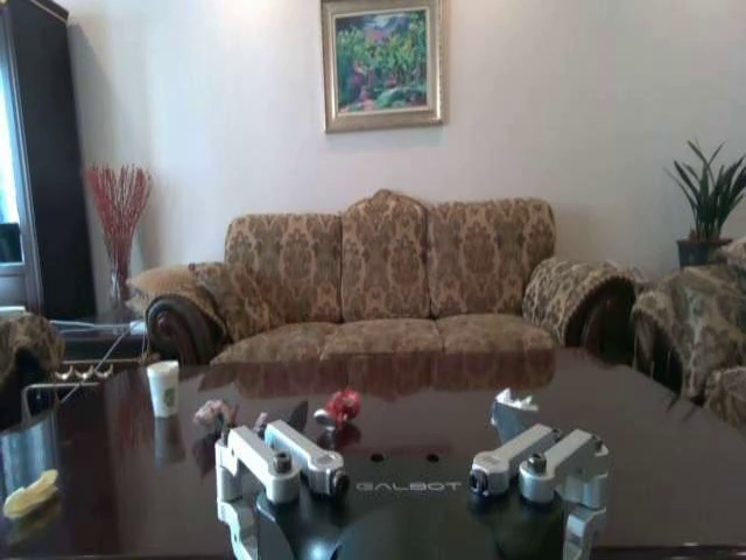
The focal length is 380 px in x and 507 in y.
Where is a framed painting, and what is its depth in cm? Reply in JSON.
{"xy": [381, 43], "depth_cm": 255.5}
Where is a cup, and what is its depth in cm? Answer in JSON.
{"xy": [164, 372], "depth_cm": 94.9}
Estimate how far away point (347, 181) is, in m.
2.663
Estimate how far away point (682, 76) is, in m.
2.434
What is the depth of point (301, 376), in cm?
119.3
